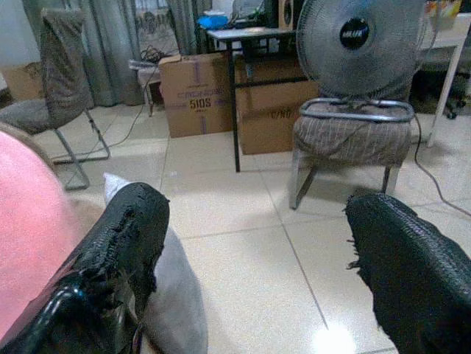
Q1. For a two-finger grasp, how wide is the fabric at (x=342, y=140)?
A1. 6.2 inches

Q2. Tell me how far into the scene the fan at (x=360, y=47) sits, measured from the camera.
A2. 39.2 inches

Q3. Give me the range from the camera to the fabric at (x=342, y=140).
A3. 41.4 inches

